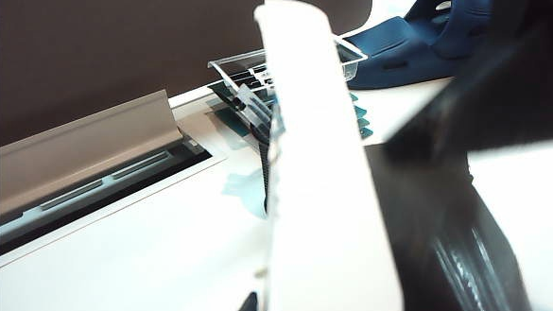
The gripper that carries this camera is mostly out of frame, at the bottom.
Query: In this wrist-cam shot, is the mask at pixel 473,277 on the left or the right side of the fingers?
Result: Right.
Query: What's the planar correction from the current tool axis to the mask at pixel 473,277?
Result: Right 7.4 centimetres, down 5.1 centimetres.
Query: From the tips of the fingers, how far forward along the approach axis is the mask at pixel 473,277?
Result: 5.8 centimetres.
